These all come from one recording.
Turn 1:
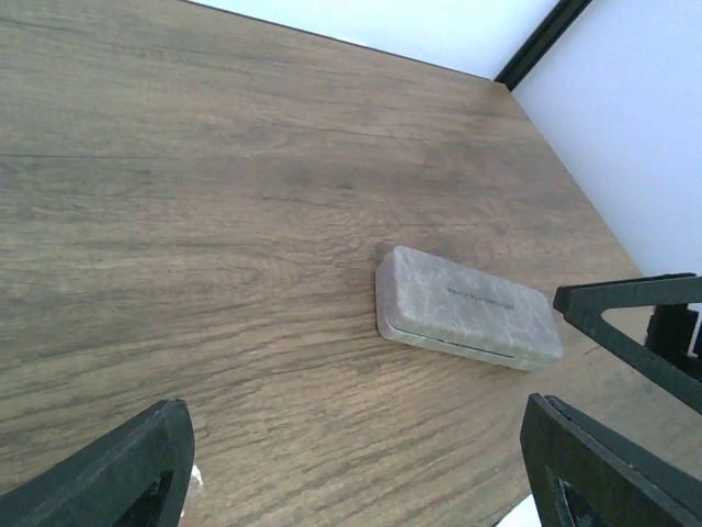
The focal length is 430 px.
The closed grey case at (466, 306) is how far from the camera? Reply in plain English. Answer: Judging by eye, the closed grey case at (466, 306) is 32.8 cm from the camera.
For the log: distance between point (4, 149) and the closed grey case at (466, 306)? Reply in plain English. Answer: Taking depth into account, point (4, 149) and the closed grey case at (466, 306) are 32.5 cm apart.
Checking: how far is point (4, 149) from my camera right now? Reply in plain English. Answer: Measured from the camera, point (4, 149) is 26.2 cm away.
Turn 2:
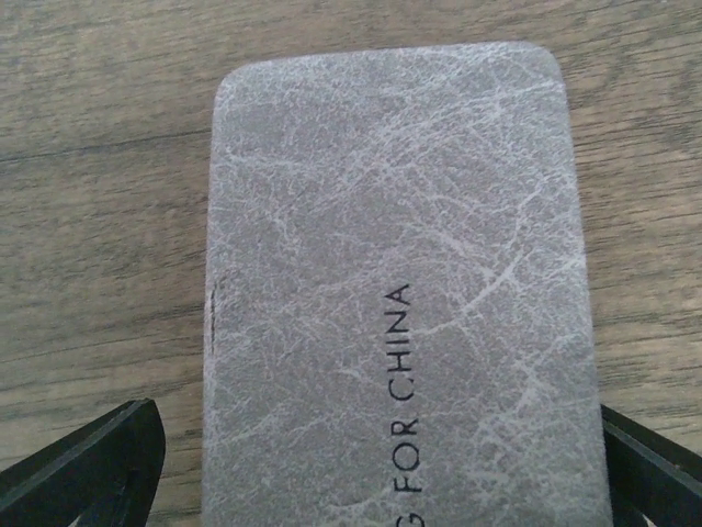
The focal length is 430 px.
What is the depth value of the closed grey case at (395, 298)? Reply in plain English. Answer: Measured from the camera, the closed grey case at (395, 298) is 7.1 cm away.
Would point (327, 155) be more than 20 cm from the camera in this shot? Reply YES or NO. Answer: NO.
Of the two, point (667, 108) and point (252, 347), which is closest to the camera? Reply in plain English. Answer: In this photo, of point (667, 108) and point (252, 347), the one closer to the camera is point (252, 347).
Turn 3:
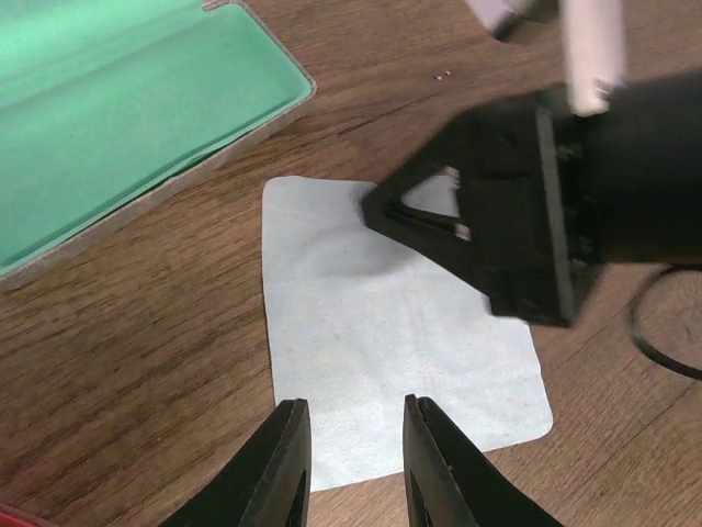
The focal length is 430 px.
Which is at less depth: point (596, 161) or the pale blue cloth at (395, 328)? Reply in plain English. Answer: Point (596, 161) and the pale blue cloth at (395, 328) differ in depth, and the closer of them is point (596, 161).
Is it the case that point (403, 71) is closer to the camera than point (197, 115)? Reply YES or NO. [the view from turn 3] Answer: NO.
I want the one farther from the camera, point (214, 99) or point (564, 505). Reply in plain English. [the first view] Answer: Ranking point (214, 99) and point (564, 505) by depth, the farther comes out as point (214, 99).
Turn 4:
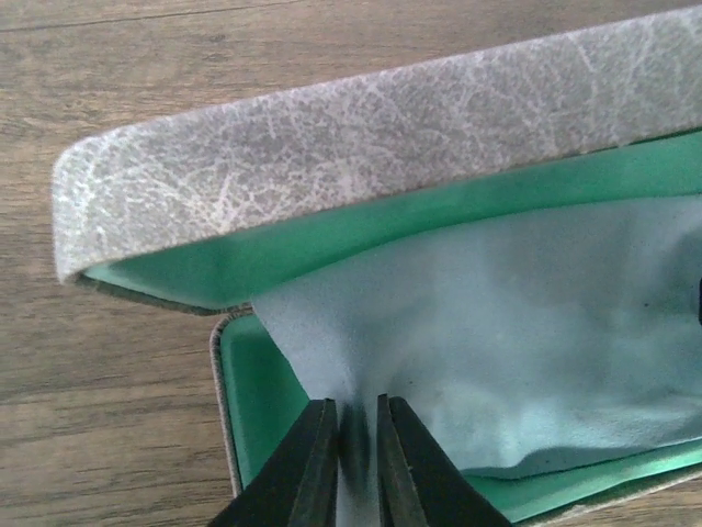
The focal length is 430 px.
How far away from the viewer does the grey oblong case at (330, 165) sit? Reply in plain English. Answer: The grey oblong case at (330, 165) sits 4.9 cm from the camera.
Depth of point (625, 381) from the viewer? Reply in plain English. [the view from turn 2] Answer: Point (625, 381) sits 9.8 cm from the camera.
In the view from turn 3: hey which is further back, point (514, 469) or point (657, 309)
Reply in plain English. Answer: Between point (514, 469) and point (657, 309), the more distant from the lens is point (657, 309).
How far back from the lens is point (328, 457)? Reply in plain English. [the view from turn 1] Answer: The depth at point (328, 457) is 25.3 cm.
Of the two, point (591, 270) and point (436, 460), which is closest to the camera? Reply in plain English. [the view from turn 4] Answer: Of point (591, 270) and point (436, 460), the camera is closer to point (436, 460).
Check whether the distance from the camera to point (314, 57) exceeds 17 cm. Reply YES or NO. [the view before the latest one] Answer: YES.
